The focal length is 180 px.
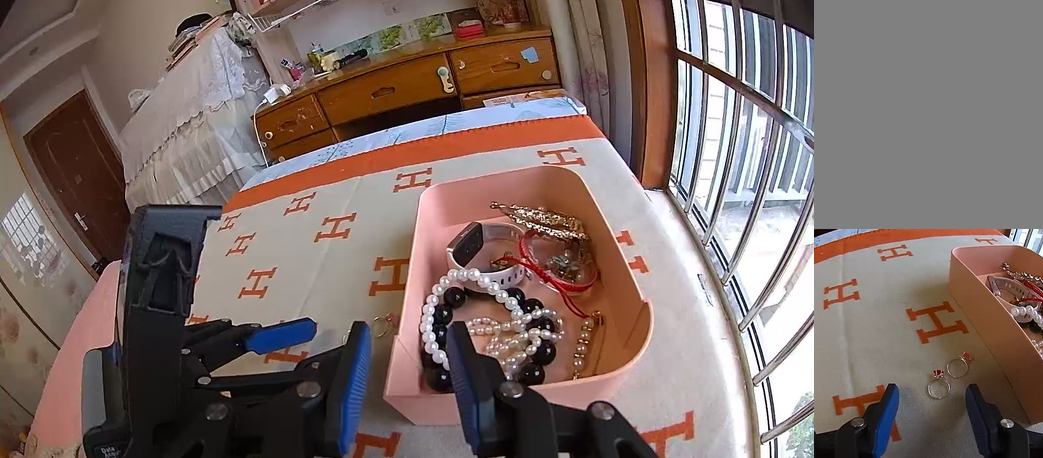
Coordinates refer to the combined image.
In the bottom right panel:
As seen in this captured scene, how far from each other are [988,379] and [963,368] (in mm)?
23

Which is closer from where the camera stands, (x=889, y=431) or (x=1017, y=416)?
(x=889, y=431)

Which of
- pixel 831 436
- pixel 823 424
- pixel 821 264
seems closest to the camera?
pixel 831 436

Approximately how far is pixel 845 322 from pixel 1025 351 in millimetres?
163

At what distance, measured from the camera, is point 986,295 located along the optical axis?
0.133 meters

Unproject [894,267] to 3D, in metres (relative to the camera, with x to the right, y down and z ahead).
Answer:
(-0.045, -0.102, 0.222)

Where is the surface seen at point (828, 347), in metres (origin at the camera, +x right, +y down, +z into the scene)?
(-0.094, 0.004, 0.151)

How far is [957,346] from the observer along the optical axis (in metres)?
0.156

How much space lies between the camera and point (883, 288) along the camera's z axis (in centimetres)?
19.6

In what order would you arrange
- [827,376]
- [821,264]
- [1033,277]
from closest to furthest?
1. [827,376]
2. [1033,277]
3. [821,264]

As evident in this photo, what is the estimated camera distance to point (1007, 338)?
0.126 m

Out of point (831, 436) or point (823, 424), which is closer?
point (831, 436)

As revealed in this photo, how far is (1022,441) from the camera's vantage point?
2.37 inches

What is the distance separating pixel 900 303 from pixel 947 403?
0.365ft

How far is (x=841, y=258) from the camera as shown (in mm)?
240

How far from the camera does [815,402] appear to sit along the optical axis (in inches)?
4.81

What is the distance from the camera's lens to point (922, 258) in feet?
0.769

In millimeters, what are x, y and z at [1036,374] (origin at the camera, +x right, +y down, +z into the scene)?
(72, 21, 103)

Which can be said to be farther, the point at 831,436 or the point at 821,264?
the point at 821,264

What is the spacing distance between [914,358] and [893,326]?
3.9cm

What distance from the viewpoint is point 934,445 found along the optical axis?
11.1 cm

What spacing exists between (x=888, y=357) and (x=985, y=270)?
16.1 centimetres

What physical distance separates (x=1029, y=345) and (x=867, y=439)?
10.8 cm
